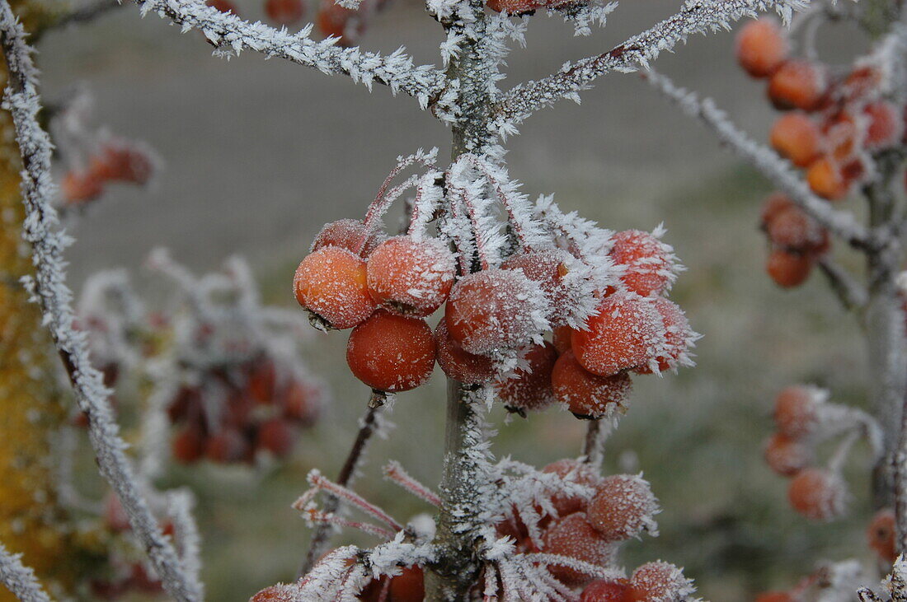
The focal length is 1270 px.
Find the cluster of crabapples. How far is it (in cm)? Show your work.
Position in the image: (495, 317)
Endpoints: (296, 292), (693, 338)
Span in pixels = √((693 − 296)² + (338 − 292)²) = 400 px
Real span ≈ 7.1 cm
Depth = focal length × real span ÷ span in pixels = 1270 × 7.1 ÷ 400 = 22.5 cm
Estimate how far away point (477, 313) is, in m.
0.212
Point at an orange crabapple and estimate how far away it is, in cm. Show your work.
Position in the image: (493, 310)
Endpoints: (444, 319), (543, 301)
Span in pixels = √((543 − 444)² + (319 − 301)²) = 101 px
Real span ≈ 1.7 cm
Depth = focal length × real span ÷ span in pixels = 1270 × 1.7 ÷ 101 = 21.4 cm
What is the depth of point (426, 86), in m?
0.228
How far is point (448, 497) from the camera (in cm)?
24.9
